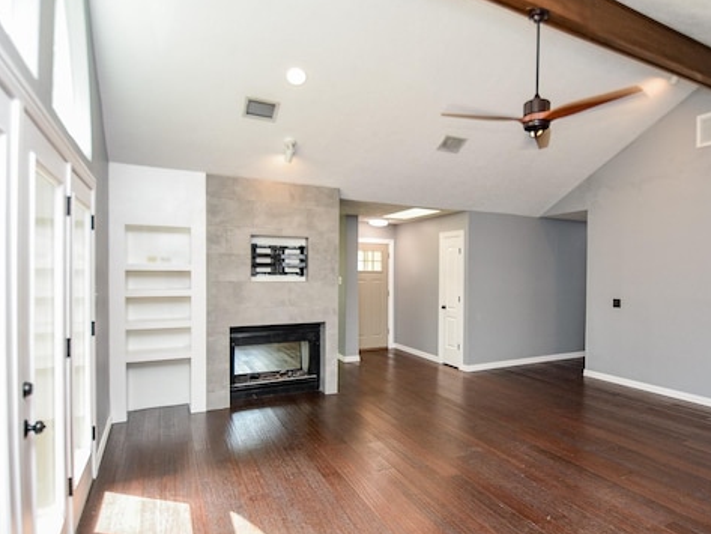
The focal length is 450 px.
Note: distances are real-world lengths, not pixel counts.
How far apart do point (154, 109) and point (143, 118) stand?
6.3 inches

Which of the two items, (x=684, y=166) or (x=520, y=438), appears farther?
(x=684, y=166)

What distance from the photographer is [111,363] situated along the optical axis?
4623 mm

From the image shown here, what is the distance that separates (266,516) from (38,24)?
110 inches

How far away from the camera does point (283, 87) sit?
4054mm

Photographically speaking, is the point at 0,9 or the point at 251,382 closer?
the point at 0,9

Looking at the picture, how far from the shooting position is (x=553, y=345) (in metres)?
7.34

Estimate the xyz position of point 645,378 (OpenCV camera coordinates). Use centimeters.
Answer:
(373, 143, 535)

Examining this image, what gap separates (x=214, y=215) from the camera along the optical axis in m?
5.10

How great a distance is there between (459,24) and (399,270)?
18.1 ft

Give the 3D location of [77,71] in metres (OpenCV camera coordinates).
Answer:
(-1.92, -1.36, 3.41)

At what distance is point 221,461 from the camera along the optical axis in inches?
145

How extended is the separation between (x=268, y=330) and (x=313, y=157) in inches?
81.5

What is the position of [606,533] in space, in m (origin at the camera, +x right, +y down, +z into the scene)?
(1.46, 1.55, 2.42)

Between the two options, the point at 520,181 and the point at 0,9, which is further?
the point at 520,181

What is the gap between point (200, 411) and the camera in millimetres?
4997

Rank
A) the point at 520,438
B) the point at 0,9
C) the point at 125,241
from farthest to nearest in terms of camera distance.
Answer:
1. the point at 125,241
2. the point at 520,438
3. the point at 0,9

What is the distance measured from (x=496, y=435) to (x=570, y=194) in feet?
13.6

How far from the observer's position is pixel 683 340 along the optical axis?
4941mm

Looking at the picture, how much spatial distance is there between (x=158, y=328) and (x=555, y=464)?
4.05 m

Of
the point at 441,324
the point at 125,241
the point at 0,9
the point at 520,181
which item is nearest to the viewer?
the point at 0,9

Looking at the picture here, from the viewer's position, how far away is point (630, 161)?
18.4ft

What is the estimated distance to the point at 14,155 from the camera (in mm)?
1715
